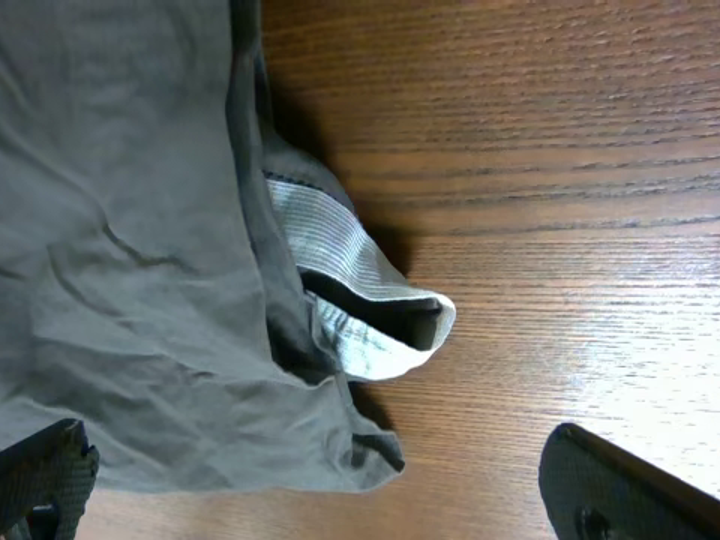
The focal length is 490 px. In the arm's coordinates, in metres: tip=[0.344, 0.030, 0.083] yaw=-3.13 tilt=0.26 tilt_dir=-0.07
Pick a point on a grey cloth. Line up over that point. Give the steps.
Grey cloth: at (72, 285)
Going straight down, the gripper lands at: (379, 274)
Gap right in the image ≈ -0.137 m
Gap up in the image ≈ -0.023 m
Image right, in the arm's axes = (cos(yaw), sin(yaw)) = (cos(-3.13), sin(-3.13)) = (-1.000, -0.012)
Image up, in the arm's axes = (-sin(yaw), cos(yaw)) = (0.012, -1.000)
Move = gap right × image right + gap up × image up = -0.137 × (-1.000, -0.012) + (-0.023) × (0.012, -1.000) = (0.137, 0.025) m
New position = tip + move = (0.344, 0.030) + (0.137, 0.025) = (0.481, 0.055) m
Length of the move = √(0.137² + 0.025²) = 0.139 m
Lined up before the move (within 0.02 m)? 0.139 ≥ 0.02, so no
